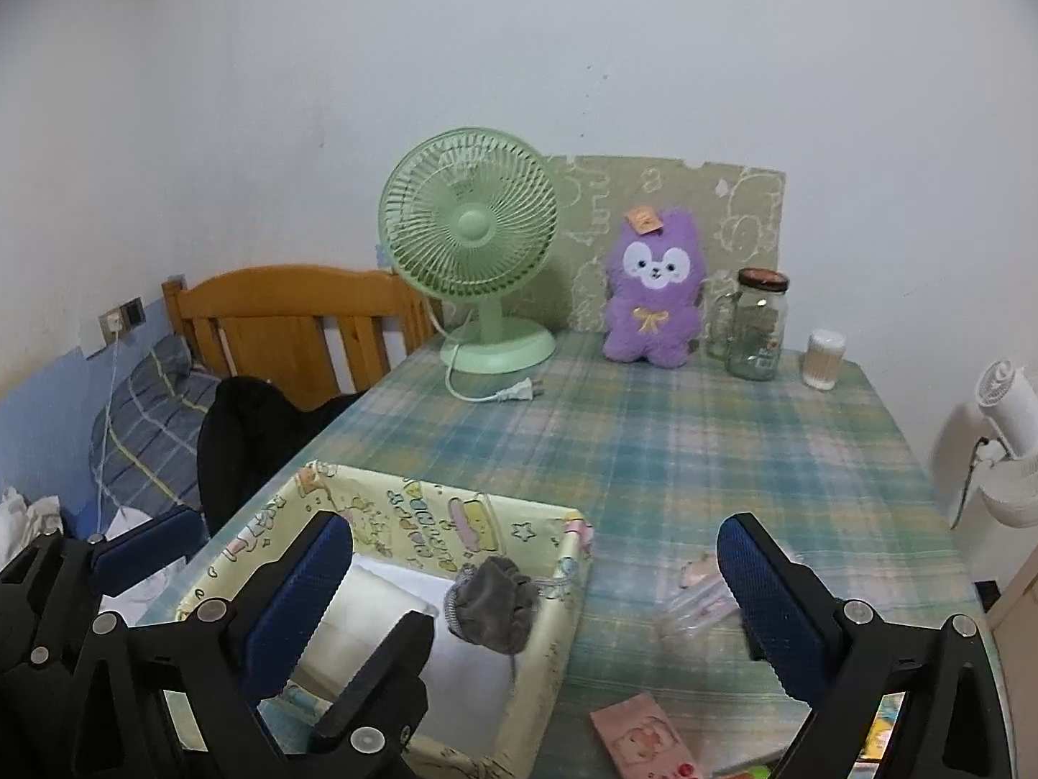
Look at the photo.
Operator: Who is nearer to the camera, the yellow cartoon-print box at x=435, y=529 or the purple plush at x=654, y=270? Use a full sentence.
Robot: Between the yellow cartoon-print box at x=435, y=529 and the purple plush at x=654, y=270, the one that comes first in depth is the yellow cartoon-print box.
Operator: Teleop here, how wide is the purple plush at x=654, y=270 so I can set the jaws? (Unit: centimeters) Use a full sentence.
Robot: To fit around the purple plush at x=654, y=270, the fingers should spread 12.4 cm.
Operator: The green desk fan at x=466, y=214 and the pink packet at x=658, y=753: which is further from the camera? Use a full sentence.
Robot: In terms of distance to the camera, between the green desk fan at x=466, y=214 and the pink packet at x=658, y=753 the larger belongs to the green desk fan.
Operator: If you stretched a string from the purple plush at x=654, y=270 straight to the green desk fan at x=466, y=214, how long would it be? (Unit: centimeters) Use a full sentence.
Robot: The distance of the purple plush at x=654, y=270 from the green desk fan at x=466, y=214 is about 26.0 cm.
